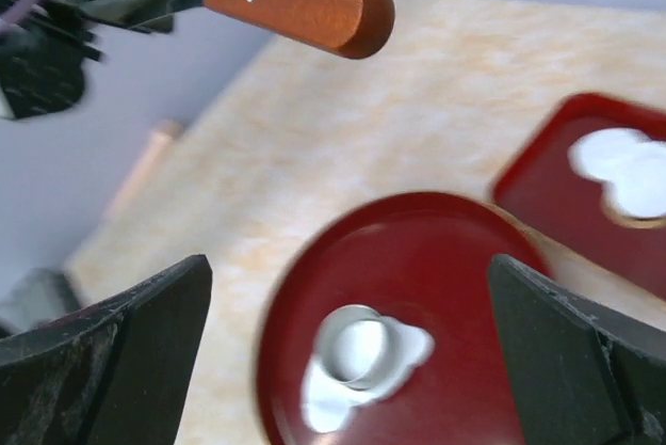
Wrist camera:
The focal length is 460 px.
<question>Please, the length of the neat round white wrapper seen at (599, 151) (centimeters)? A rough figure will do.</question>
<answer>Around 7 centimeters.</answer>
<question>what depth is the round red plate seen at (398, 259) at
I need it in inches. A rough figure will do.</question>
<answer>Around 19 inches.</answer>
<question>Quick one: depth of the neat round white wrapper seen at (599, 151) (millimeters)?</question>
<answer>Around 452 millimeters.</answer>
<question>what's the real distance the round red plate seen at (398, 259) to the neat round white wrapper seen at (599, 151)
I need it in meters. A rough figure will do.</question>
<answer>Around 0.23 meters.</answer>
